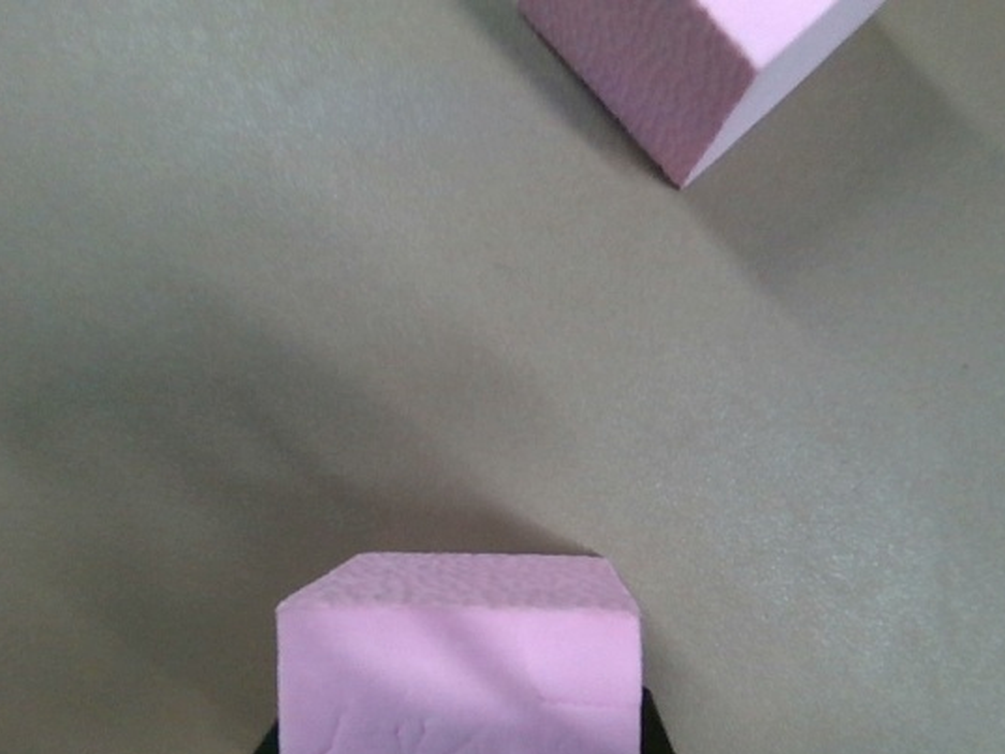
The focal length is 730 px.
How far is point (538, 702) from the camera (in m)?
0.114
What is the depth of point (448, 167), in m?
0.172
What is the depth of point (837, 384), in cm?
17.2
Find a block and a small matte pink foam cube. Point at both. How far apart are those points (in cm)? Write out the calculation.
Block: at (689, 73), depth ≈ 13.3 cm
Small matte pink foam cube: at (461, 691), depth ≈ 11.4 cm
Difference across the image ≈ 11.5 cm
Depth difference = 13.3 - 11.4 = 1.9 cm
Total distance = √(difference across the image² + depth difference²) = √(11.5² + 1.9²) = 11.7 cm
